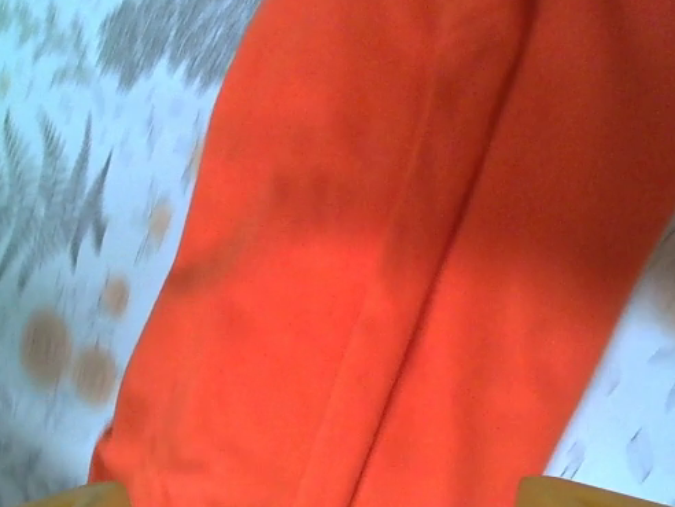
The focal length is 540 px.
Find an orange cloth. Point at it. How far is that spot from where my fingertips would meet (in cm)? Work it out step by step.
Where the fingertips would meet: pixel (323, 504), depth ≈ 9.3 cm
Orange cloth: pixel (452, 157), depth ≈ 17.5 cm
Ahead = object depth - fingertip depth = 17.5 - 9.3 = 8.2 cm
Right of the fingertips ≈ 4.3 cm
Down from the fingertips ≈ -8.2 cm
Total distance = sqrt(ahead^2 + right^2 + down^2) = sqrt(8.2^2 + 4.3^2 + (-8.2)^2) = 12.4 cm
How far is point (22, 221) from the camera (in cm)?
29.3
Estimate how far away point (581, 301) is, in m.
0.159
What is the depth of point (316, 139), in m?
0.198
